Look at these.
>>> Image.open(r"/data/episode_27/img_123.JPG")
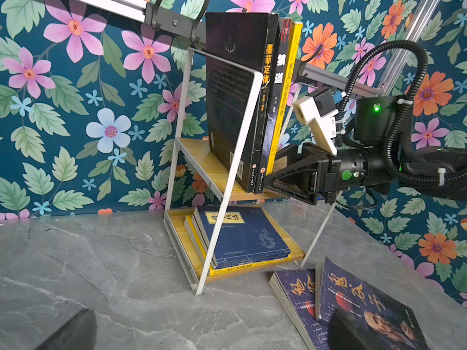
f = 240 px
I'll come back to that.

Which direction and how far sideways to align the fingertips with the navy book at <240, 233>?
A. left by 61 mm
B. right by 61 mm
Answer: B
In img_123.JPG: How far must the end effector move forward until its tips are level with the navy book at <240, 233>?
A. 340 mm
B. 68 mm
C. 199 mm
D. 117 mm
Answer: A
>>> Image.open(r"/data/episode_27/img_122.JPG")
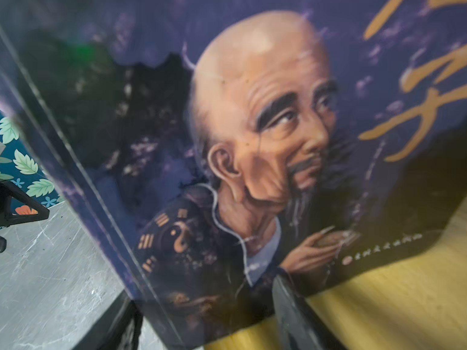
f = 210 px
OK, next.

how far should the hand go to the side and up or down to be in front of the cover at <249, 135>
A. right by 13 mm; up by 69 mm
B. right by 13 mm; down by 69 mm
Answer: A
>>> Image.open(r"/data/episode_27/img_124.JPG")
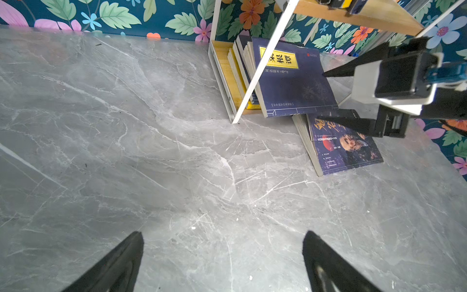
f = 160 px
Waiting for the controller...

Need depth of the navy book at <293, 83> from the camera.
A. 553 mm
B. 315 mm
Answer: B
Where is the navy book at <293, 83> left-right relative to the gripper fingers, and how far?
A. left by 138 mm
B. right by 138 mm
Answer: B
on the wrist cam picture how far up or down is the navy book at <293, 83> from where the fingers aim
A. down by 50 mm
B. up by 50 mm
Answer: B
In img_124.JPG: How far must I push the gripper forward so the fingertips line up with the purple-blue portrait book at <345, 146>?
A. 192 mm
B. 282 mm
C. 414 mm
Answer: B
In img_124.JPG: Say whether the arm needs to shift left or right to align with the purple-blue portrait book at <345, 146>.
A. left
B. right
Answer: B
